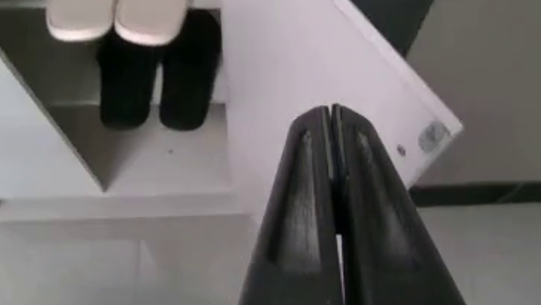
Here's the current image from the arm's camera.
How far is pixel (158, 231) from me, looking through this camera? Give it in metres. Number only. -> 1.087
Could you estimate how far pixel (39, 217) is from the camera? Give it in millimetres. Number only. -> 1108
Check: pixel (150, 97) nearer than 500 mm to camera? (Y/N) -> N
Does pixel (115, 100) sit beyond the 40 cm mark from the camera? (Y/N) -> Y
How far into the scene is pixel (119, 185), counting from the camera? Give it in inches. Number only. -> 39.1
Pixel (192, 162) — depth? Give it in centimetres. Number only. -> 101.4
